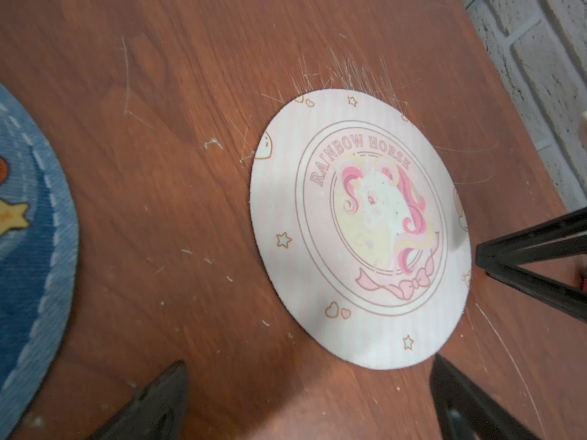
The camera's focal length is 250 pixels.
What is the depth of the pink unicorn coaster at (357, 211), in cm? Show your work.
Actual size ≈ 17.4 cm
Edge pixels: (310, 92), (410, 365)
Size in pixels = √((410 - 310)² + (365 - 92)²) = 291 px
Depth = focal length · actual size / size in pixels = 250 · 17.4 / 291 = 14.9 cm
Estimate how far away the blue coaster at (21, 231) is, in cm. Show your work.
Actual size ≈ 10.5 cm
Edge pixels: (21, 106), (21, 415)
Size in pixels = 415 - 106 = 309 px
Depth = focal length · actual size / size in pixels = 250 · 10.5 / 309 = 8.5 cm
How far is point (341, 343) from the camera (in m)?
0.131
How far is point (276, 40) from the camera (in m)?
0.168
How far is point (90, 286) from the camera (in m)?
0.094
